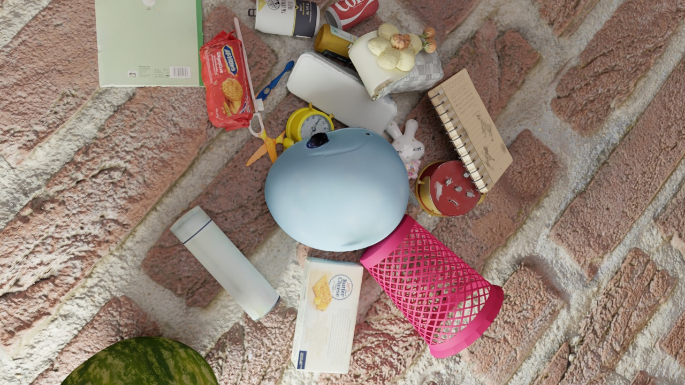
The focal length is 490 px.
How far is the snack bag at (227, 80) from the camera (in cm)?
87.9
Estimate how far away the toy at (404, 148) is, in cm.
97.3
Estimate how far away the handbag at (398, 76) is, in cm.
87.3
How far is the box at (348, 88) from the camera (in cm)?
95.2
